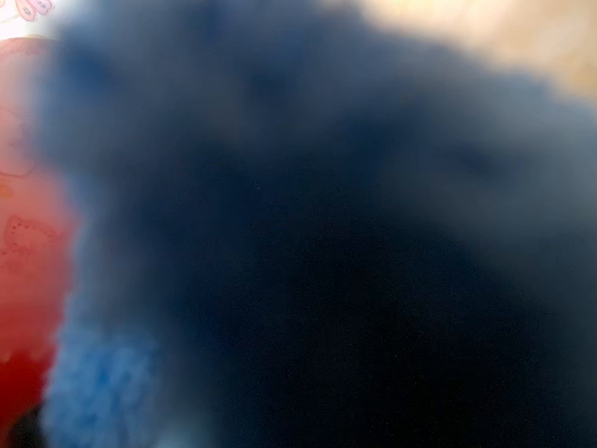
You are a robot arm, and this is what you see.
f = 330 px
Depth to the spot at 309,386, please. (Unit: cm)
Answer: 7.9 centimeters
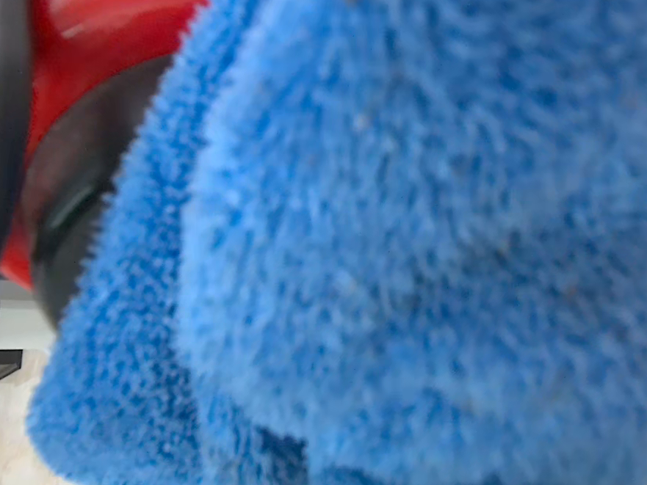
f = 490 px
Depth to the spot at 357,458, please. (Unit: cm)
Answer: 6.2 centimeters
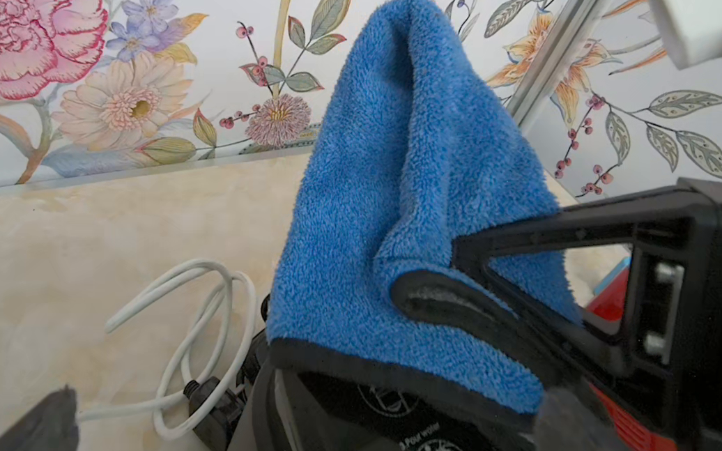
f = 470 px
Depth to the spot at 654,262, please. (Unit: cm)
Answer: 15.0 centimeters
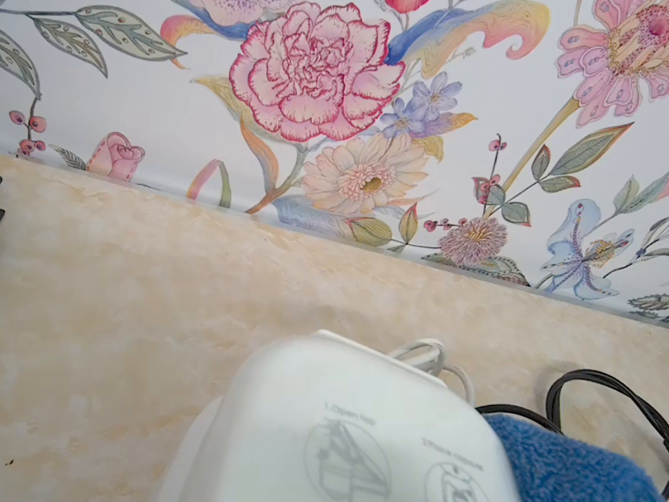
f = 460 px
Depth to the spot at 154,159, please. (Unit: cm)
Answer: 47.4 centimeters
